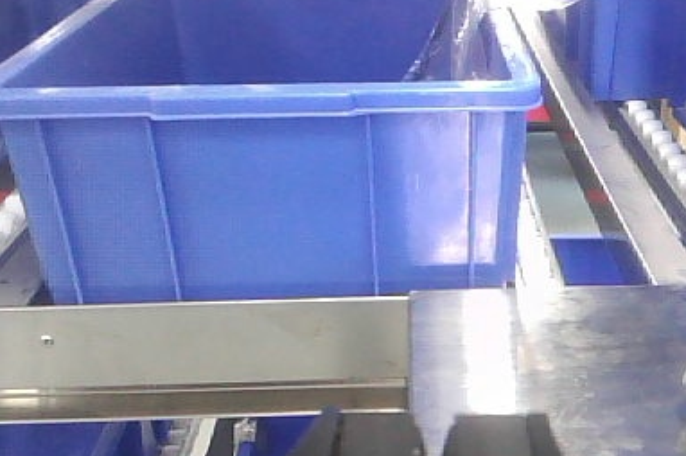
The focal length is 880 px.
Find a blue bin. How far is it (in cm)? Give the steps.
Pixel: (223, 133)
Edge pixels: (5, 134), (524, 120)
Size in the image = sqrt((524 - 5)^2 + (134 - 120)^2) = 519 px
Actual size: about 31.9 cm
Distance from the camera = focal length * actual size / size in the image = 880 * 31.9 / 519 = 54.1 cm
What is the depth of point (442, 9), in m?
0.95
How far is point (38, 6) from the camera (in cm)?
94.5
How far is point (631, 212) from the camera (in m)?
0.70
